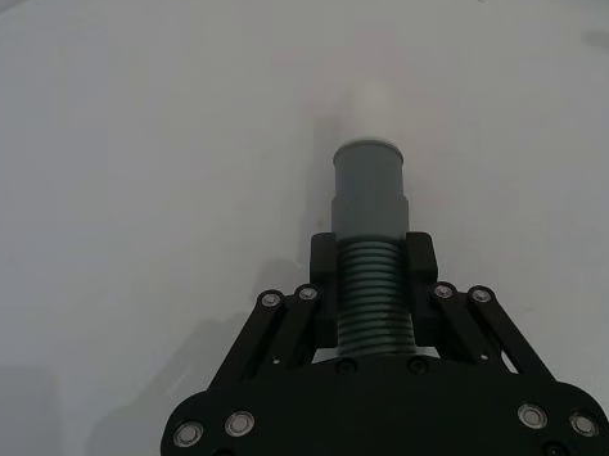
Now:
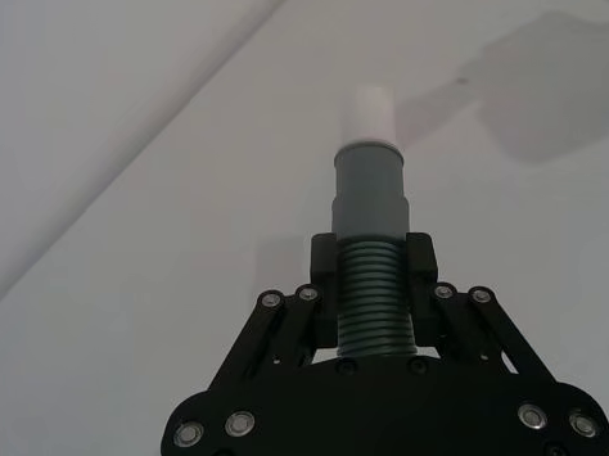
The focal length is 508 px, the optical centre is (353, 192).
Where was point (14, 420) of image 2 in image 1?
out of view
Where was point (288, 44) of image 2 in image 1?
out of view
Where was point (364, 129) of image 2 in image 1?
moved
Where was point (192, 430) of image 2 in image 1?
on the gripper
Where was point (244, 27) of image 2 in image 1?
out of view
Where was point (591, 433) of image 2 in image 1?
on the gripper
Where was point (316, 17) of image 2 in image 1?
out of view
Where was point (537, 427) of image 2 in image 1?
on the gripper
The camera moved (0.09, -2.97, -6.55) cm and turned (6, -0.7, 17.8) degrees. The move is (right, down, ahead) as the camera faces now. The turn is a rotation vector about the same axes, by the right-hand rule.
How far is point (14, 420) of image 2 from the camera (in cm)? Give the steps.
Match in image 1: out of view, so can't triangulate
Depth ≈ 20.5 cm
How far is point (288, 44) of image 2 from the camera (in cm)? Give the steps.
Match in image 1: out of view, so can't triangulate
Depth ≈ 33.9 cm
